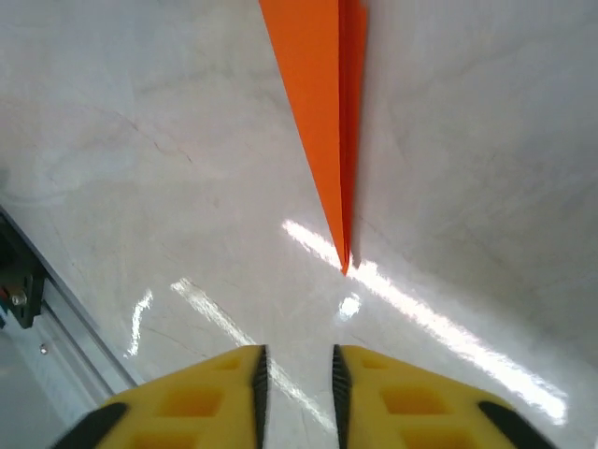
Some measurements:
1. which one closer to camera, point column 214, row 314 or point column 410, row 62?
Point column 410, row 62.
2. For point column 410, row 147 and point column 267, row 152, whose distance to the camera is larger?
Point column 267, row 152.
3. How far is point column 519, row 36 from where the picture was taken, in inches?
4.1 inches.
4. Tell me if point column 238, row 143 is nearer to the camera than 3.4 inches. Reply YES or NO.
NO.
